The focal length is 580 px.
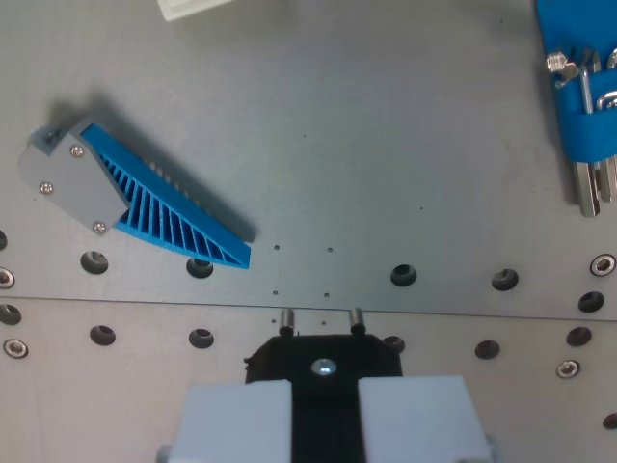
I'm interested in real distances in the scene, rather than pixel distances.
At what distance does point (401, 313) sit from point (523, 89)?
0.563ft

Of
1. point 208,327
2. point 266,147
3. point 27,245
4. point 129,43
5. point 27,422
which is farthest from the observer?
point 27,422

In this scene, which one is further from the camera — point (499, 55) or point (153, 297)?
point (153, 297)

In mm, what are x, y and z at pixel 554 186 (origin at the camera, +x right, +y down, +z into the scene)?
(157, -33, 379)

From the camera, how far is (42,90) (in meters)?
0.34

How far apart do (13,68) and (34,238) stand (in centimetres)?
11.1

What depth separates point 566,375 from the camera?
0.45m

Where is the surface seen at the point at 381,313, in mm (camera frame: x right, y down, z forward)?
(50, 55, 422)

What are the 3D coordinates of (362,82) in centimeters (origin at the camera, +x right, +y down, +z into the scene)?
(3.0, -9.1, 34.6)

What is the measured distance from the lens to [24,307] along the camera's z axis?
1.358 feet

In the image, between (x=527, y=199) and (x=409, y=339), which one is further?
(x=409, y=339)

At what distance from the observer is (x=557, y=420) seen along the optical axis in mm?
475

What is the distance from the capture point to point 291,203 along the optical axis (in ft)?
1.25

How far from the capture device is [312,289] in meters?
0.41

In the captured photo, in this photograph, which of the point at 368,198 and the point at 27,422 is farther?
the point at 27,422

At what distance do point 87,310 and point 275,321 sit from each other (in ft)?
0.44

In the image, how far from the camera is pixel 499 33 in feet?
1.10

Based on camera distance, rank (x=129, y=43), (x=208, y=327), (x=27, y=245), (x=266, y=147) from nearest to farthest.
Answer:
1. (x=129, y=43)
2. (x=266, y=147)
3. (x=27, y=245)
4. (x=208, y=327)

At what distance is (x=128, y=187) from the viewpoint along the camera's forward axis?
1.110ft

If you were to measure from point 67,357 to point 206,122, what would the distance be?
21.3 centimetres

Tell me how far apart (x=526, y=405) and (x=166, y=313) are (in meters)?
0.29

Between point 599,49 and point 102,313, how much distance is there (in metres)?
0.36

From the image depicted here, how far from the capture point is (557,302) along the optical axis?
1.381 feet
